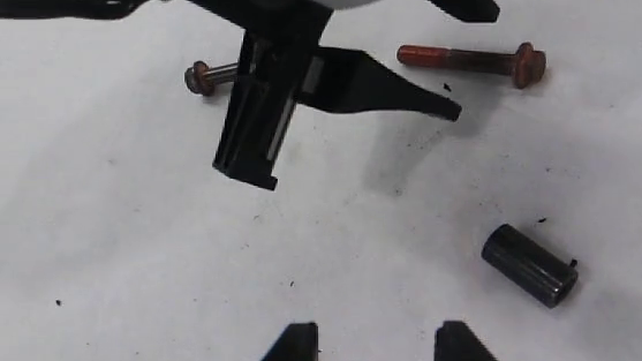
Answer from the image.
<question>i need the depth for the bolt located at column 473, row 61
A rough figure will do.</question>
<answer>0.26 metres</answer>
<question>will need to grip the sleeve located at column 529, row 264, how wide is it
A rough figure will do.</question>
<answer>0.02 metres</answer>
<question>What's the real length of the sleeve located at column 529, row 264, longest dimension? A rough figure will do.</question>
<answer>0.04 metres</answer>
